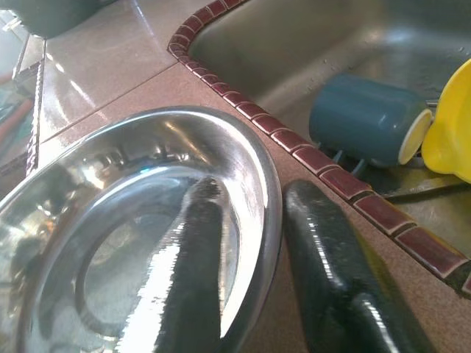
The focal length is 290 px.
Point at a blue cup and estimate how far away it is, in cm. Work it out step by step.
Pixel: (377, 123)
Edges: (312, 108), (423, 138)
Size in pixels = sqrt((423 - 312)^2 + (138 - 108)^2) = 115 px
Physical size: about 10.6 cm
Distance = focal length * physical size / size in pixels = 290 * 10.6 / 115 = 26.7 cm
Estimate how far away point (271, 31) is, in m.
0.373
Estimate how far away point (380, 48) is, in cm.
41.2
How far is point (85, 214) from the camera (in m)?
0.163
